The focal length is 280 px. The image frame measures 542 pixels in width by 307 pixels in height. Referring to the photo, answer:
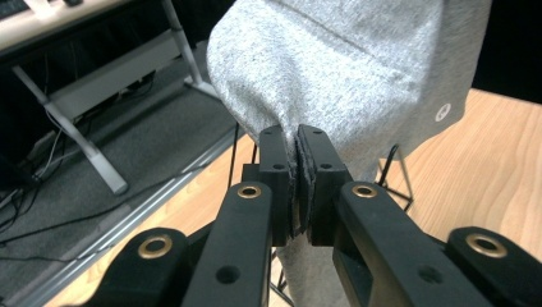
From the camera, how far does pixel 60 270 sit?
42.93 inches

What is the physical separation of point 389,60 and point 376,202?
121mm

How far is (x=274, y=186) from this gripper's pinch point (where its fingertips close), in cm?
3.0

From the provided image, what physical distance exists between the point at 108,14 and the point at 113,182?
0.782 meters

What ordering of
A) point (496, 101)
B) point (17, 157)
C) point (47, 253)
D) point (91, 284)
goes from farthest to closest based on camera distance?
point (17, 157), point (47, 253), point (496, 101), point (91, 284)

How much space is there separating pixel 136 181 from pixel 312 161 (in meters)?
1.432

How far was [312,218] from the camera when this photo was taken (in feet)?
0.283

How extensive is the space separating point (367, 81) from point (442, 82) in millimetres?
54

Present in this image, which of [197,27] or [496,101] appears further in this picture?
[197,27]

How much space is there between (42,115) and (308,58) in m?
1.964

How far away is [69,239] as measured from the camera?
3.870ft

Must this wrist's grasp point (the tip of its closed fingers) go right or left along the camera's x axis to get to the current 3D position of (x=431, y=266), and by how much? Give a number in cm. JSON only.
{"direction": "right", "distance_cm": 2.0}

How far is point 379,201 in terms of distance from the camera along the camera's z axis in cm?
7.1

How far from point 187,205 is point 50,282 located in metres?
1.072

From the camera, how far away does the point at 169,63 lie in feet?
6.968

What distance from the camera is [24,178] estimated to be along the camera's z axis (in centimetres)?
136.1

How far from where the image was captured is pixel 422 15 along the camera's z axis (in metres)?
0.152

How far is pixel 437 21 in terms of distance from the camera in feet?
0.489

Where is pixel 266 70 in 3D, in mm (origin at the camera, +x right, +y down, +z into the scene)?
(-2, -37, 123)

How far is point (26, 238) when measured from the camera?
121.8cm

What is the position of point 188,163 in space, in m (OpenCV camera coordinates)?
(-0.409, 0.046, 1.375)

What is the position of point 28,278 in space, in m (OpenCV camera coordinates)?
(-0.959, 0.492, 1.091)

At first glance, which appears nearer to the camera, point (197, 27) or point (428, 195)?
point (428, 195)

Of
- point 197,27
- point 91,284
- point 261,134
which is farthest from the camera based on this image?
point 197,27

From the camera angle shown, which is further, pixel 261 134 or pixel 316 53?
pixel 316 53

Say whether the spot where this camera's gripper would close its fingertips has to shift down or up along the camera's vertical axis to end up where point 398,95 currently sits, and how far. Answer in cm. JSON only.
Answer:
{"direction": "up", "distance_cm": 3.5}

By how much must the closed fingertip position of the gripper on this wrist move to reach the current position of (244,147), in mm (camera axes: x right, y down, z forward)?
(-54, -12, 355)
